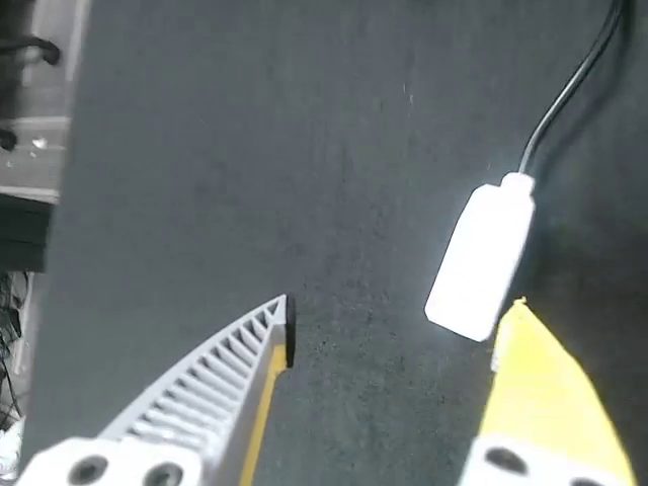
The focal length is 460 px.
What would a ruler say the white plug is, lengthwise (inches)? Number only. 2.3
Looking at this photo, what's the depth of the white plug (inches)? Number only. 5.8
